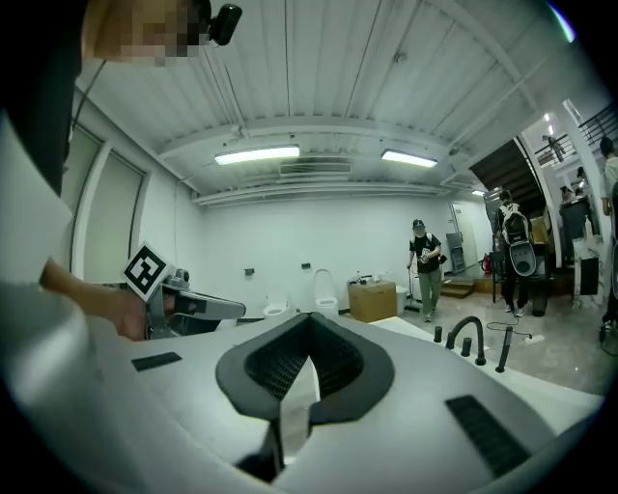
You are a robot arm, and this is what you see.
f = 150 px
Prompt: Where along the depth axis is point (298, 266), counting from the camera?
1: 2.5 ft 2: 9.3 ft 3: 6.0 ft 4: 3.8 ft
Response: 2: 9.3 ft

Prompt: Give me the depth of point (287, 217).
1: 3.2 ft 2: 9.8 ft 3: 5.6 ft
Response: 2: 9.8 ft

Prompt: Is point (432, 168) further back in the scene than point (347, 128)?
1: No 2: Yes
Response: 2: Yes

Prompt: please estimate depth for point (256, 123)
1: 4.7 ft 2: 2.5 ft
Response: 1: 4.7 ft

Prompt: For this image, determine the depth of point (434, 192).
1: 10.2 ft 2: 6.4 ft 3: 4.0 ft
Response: 1: 10.2 ft

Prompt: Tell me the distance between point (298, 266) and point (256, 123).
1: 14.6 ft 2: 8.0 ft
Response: 2: 8.0 ft

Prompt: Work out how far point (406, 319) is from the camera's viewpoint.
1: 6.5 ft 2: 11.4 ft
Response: 1: 6.5 ft

